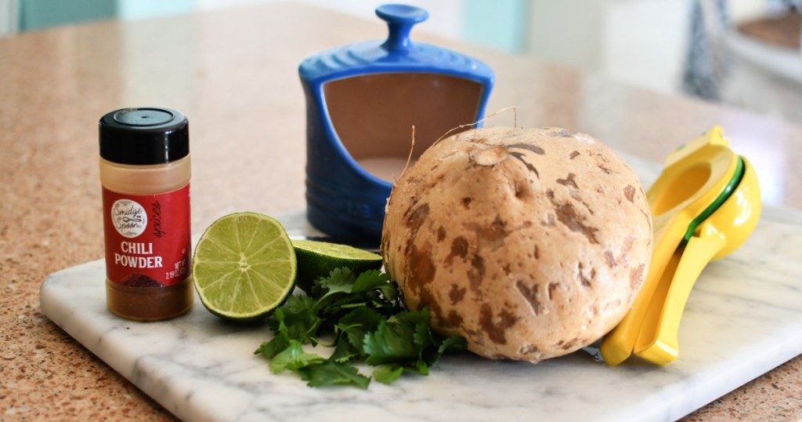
What's the depth to the cut lime at [243, 266]? Tell me briefly.
=> The depth is 28.5 inches.
What's the depth to the black bottle cap at [143, 136]? Tell me briefly.
=> The depth is 27.1 inches.
What's the depth to the chili powder bottle at [146, 212]? Tell me briefly.
=> The depth is 27.7 inches.
What's the depth to the yellow lemon squeezer at [686, 240]? Tell me briefly.
=> The depth is 31.1 inches.
Length of the black bottle cap at [143, 136]? Tell me briefly.
=> Roughly 1.7 inches at its longest.
The chili powder bottle at [146, 212] width? Tell me briefly.
=> Best guess: 1.7 inches.
Quick check: the cut lime at [243, 266] wider than 4.8 inches? Answer yes or no.
=> No.
In the real world, how long is the chili powder bottle at [146, 212]? Tell me briefly.
=> close to 4.2 inches
